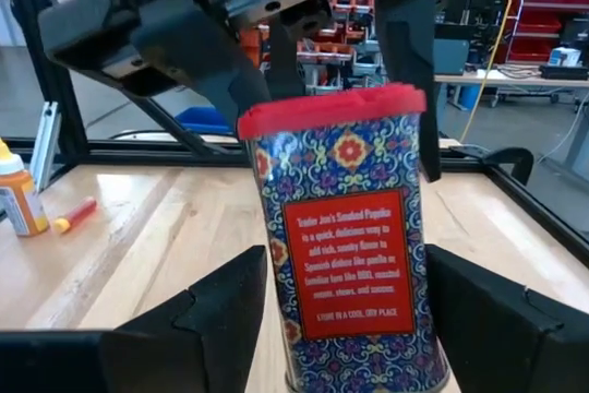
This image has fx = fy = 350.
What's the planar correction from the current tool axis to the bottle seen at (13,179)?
34.0 centimetres left; 6.1 centimetres down
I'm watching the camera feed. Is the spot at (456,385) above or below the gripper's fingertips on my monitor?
Below
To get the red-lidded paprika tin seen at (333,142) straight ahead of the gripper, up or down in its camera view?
Up
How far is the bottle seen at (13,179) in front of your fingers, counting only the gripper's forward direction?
27.7 centimetres
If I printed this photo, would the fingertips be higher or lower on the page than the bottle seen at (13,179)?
Lower
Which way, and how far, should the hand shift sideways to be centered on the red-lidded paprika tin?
0.4 centimetres left
